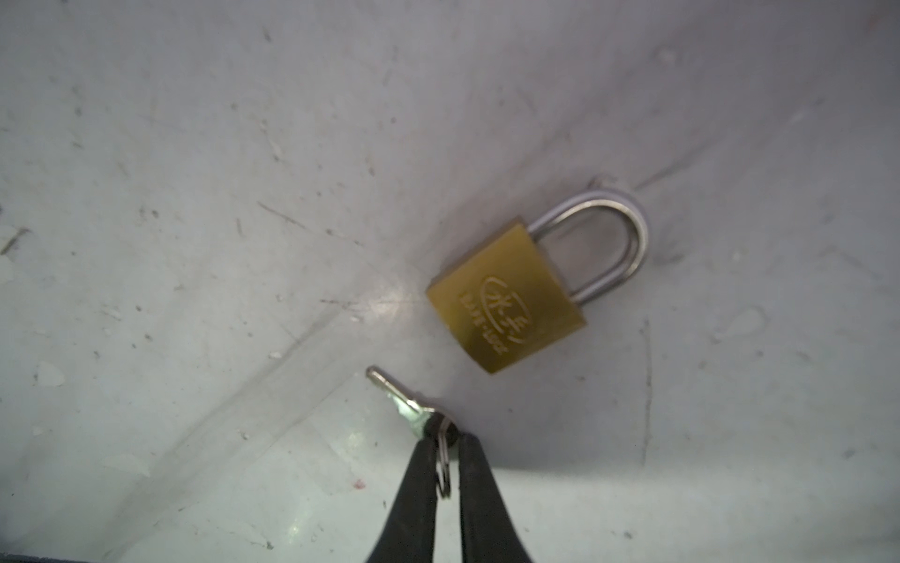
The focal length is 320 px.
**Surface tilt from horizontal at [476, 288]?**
roughly 13°

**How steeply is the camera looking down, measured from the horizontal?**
roughly 63°

